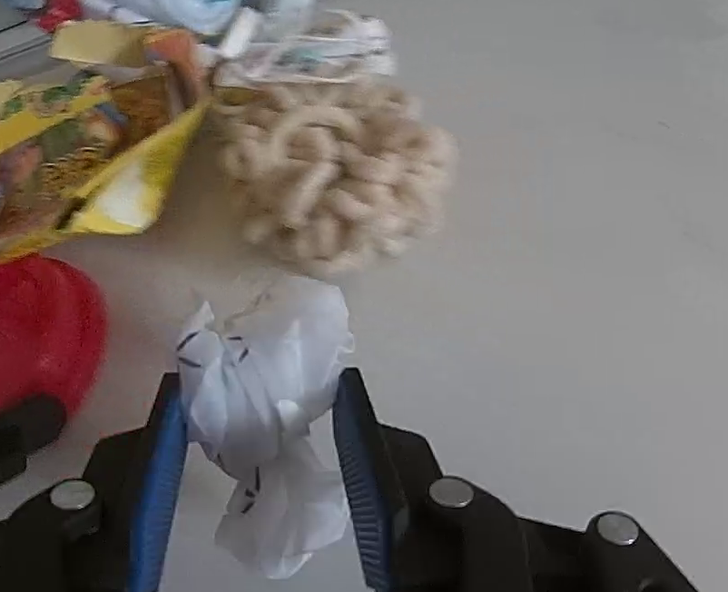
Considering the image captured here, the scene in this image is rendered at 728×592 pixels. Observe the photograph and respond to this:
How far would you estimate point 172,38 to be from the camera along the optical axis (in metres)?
0.162

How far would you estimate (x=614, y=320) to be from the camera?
0.510 ft

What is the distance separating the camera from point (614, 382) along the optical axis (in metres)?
0.147

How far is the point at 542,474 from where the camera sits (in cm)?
13.8

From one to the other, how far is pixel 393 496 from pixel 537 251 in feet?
0.375

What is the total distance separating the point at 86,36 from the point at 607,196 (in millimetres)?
197

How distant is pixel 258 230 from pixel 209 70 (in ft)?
0.191

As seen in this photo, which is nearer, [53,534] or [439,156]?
[53,534]

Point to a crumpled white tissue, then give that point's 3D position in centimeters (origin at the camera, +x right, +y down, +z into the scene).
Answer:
(269, 406), at (-1.8, 2.1, 10.5)

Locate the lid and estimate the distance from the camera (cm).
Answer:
[14, 342], 16.6 cm

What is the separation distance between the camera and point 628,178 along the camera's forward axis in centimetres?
18.0

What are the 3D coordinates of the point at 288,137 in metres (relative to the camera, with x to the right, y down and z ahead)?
(-0.023, -0.050, 0.169)

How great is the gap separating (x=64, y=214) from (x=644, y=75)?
0.750 ft

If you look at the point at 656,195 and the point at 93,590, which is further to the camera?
the point at 656,195

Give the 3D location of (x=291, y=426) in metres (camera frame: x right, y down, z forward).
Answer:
(-0.014, 0.026, 0.107)

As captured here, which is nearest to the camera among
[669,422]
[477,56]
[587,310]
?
[669,422]

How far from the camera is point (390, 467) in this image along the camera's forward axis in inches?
3.38

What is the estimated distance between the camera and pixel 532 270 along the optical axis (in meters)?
0.169

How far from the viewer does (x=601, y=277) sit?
0.537ft
